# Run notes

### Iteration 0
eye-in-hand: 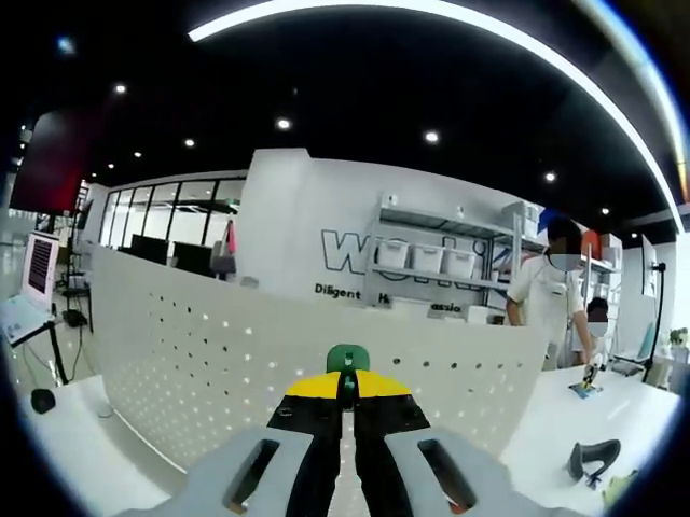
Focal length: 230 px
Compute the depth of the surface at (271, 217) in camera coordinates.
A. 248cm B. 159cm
A
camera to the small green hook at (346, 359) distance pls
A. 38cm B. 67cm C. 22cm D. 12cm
D
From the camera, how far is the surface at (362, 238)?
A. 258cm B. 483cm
A

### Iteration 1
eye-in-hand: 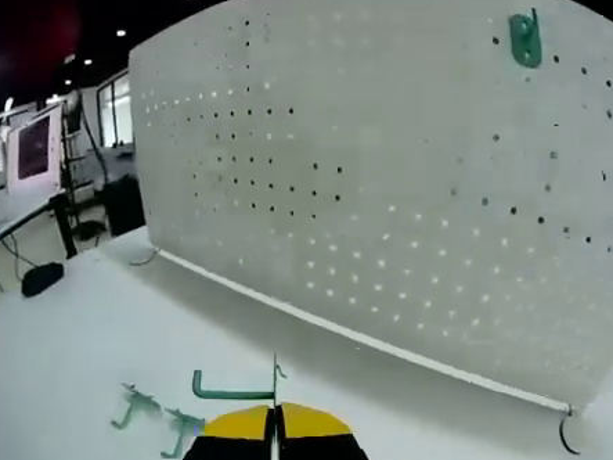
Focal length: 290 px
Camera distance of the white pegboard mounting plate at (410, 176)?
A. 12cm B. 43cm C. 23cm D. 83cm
C
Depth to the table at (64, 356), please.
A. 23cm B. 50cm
A
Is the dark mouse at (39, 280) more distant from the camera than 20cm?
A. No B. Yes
B
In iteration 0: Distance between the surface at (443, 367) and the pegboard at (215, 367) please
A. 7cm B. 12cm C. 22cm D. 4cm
C

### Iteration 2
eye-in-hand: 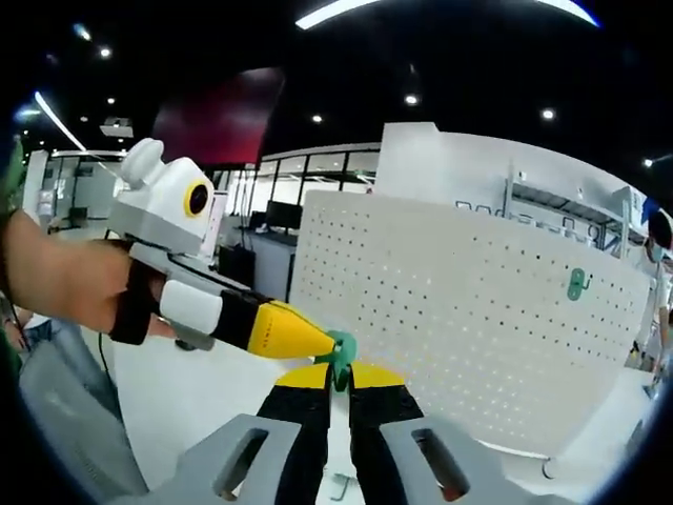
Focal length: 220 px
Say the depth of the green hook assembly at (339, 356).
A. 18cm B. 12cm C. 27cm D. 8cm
B
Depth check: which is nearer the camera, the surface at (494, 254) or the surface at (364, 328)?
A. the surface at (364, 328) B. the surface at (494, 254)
B
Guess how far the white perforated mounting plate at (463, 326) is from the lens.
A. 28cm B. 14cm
A
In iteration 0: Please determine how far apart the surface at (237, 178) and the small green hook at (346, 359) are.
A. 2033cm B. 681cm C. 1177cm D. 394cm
D
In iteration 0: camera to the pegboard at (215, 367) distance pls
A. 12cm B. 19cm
B
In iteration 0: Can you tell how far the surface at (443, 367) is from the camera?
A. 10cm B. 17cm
B
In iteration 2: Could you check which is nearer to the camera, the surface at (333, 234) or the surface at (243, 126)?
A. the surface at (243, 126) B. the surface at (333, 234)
B
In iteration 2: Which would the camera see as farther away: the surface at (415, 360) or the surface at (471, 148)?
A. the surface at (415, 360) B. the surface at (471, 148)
B
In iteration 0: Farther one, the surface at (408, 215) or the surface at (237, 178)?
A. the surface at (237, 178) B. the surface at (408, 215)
A
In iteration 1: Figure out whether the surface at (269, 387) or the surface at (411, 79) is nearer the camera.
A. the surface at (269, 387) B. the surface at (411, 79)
B
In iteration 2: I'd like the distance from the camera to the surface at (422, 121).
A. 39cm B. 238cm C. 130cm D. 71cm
B
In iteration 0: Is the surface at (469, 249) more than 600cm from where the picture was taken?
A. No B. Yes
A
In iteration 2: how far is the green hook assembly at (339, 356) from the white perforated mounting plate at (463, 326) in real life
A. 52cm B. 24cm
B
